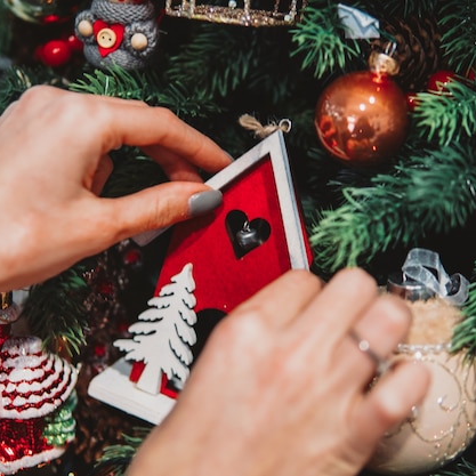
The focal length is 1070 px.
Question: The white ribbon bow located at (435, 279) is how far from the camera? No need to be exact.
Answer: 21 inches.

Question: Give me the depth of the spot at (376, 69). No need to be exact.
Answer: 20 inches.

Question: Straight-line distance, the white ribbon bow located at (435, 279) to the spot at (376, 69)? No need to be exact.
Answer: 4 inches.

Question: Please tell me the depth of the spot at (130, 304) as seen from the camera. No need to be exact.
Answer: 26 inches.

